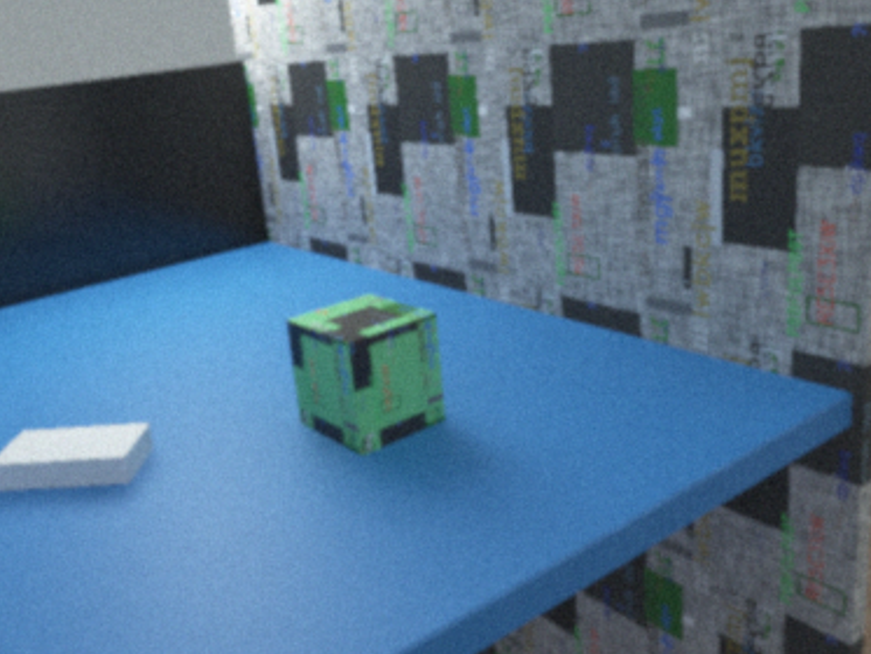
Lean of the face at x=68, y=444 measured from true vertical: 90 degrees
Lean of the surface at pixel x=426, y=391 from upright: 0 degrees
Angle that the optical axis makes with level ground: 19 degrees
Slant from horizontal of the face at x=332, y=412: 90 degrees
